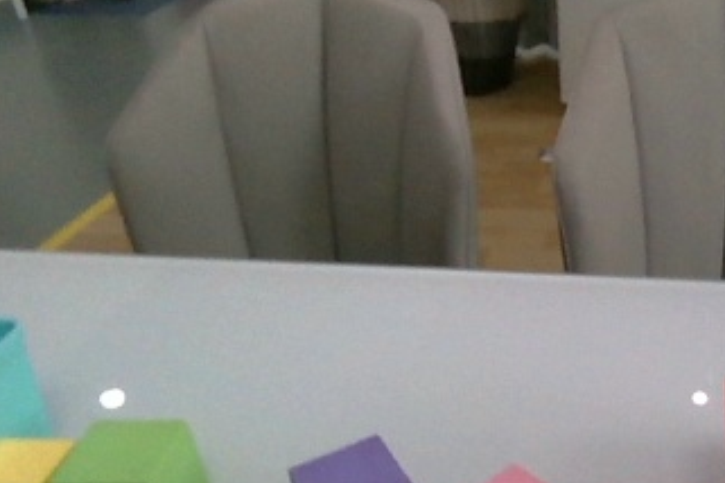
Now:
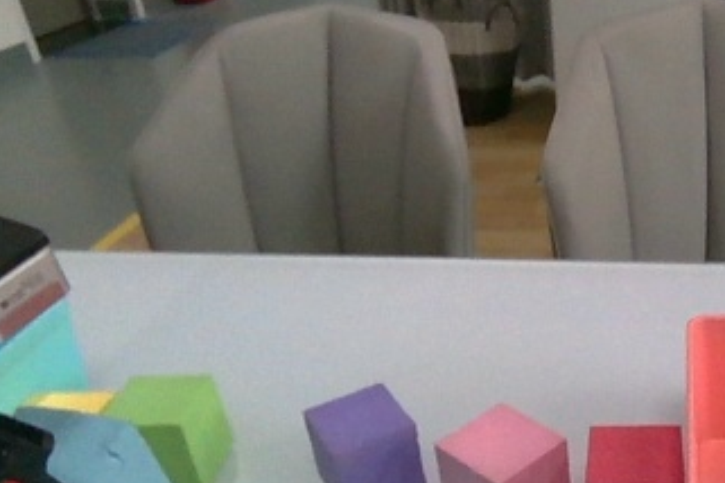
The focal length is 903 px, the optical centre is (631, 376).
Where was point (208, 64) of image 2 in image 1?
[193, 41]
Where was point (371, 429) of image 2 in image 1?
out of view
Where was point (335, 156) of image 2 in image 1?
[328, 144]
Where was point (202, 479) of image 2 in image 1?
out of view
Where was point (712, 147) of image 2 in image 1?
out of view
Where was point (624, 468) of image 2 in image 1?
out of view
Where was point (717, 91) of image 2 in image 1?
out of view
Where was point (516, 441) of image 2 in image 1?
out of view
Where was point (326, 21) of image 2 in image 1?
out of view
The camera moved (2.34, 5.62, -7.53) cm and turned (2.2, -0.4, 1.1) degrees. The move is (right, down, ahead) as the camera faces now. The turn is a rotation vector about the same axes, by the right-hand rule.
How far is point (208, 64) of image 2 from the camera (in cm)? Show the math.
In image 1: (193, 41)
Lens distortion: small
With the camera's turn undone = (193, 41) rotated by (-2.2, 0.4, -1.1) degrees = (201, 89)
Shift in y = 89 - 64 = 25 px
Pixels from centre = 89 - 376 = -287 px
Depth = (focal length * move down - pixels from centre * move ahead) / shift = (903 * 5.62 - (-287) * (-7.53)) / 25 = (5074.86 - 2161.11) / 25 = 2913.75 / 25 = 116.5 cm
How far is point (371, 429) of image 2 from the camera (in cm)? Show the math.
In image 1: out of view, so can't triangulate
Estimated depth: about 59.1 cm
